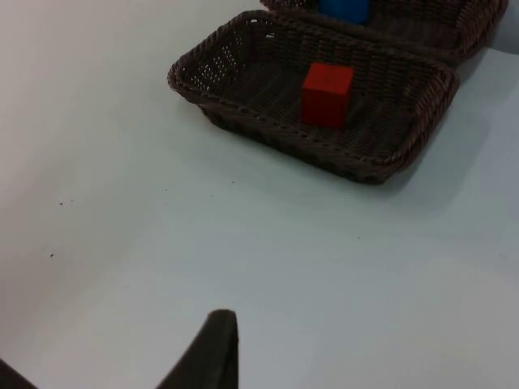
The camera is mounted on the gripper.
Operator: Guess how far the red cube at pixel <328, 94> is from the lens.
Robot: Roughly 53.3 cm
Operator: How wide do my fingers need to spread to hold the red cube at pixel <328, 94>?
Robot: Roughly 5.2 cm
